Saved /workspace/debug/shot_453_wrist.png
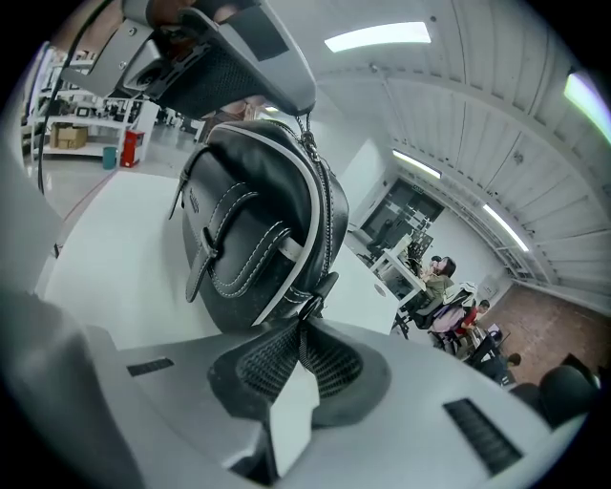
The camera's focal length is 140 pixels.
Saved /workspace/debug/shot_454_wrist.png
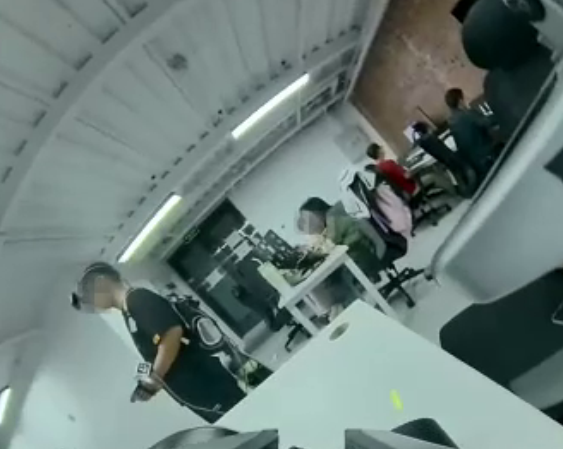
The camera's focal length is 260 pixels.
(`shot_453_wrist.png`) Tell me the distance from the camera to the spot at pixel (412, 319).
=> 1.50 metres
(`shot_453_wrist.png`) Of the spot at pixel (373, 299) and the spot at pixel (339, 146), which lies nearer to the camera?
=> the spot at pixel (373, 299)
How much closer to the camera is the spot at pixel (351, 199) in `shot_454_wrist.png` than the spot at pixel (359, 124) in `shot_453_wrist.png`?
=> 0.54 metres
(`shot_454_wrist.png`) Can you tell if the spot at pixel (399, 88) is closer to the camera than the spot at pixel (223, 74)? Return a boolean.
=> false
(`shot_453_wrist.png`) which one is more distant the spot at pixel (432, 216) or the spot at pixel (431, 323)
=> the spot at pixel (432, 216)
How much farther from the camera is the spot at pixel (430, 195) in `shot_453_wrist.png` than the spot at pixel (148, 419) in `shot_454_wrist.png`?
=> 0.84 metres
